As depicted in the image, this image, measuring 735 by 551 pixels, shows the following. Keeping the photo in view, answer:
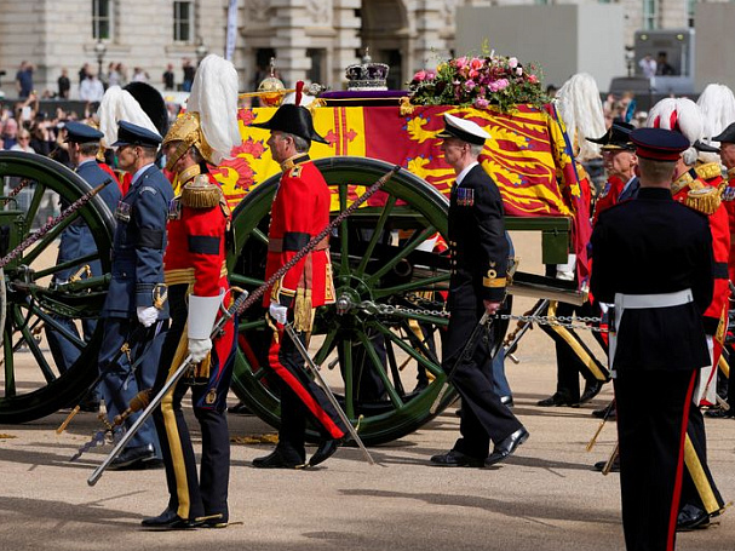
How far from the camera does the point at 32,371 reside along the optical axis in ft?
71.5

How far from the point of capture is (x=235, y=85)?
1506 centimetres

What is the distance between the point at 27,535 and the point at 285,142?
324 cm

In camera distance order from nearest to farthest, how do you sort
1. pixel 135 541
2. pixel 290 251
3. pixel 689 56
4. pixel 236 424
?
pixel 135 541
pixel 290 251
pixel 236 424
pixel 689 56

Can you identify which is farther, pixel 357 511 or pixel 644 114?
pixel 644 114

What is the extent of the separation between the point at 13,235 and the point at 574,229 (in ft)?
9.73

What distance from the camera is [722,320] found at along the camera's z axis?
14.7 metres

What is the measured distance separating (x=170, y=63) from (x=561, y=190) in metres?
56.4

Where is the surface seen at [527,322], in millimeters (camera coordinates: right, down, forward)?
(851, 251, 19314)

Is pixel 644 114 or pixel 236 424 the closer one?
pixel 236 424

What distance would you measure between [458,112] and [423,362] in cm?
134

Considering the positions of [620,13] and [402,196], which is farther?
[620,13]

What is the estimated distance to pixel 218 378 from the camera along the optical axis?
1344cm

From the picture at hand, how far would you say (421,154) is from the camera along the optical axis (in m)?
17.6

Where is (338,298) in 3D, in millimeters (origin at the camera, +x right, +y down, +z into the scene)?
(-134, 106, 16687)

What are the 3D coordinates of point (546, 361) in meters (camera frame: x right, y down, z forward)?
(1.21, 0.58, 24.60)

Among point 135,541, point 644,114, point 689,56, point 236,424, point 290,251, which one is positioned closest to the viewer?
point 135,541

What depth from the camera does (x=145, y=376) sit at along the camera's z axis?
15975 millimetres

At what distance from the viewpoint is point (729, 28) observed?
55881 millimetres

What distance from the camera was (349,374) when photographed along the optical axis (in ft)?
55.5

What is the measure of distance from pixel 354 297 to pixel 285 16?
61.8 m

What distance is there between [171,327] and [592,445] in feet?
12.4

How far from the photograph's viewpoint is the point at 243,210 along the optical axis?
16.8 m
